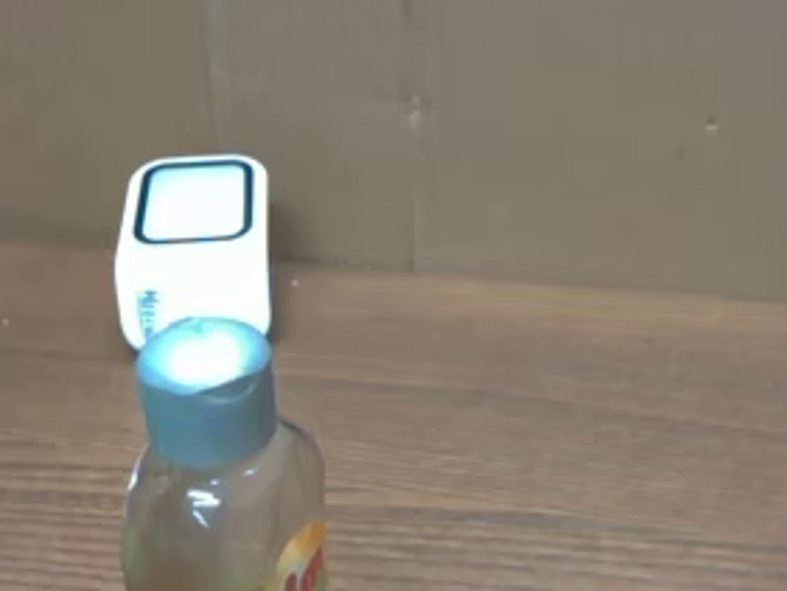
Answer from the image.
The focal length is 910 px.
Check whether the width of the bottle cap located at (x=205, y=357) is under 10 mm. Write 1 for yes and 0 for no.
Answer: 0
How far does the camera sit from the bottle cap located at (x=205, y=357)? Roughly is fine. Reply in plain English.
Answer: Approximately 206 mm.
